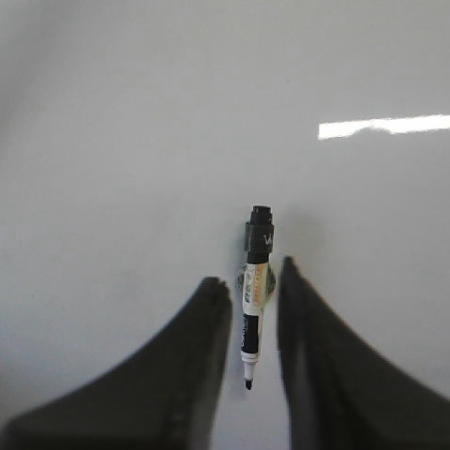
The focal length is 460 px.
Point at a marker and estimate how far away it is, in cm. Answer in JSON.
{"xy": [259, 229], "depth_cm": 33.3}
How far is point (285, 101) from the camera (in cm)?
35.7
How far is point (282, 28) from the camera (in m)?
0.353
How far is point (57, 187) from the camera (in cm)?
37.6
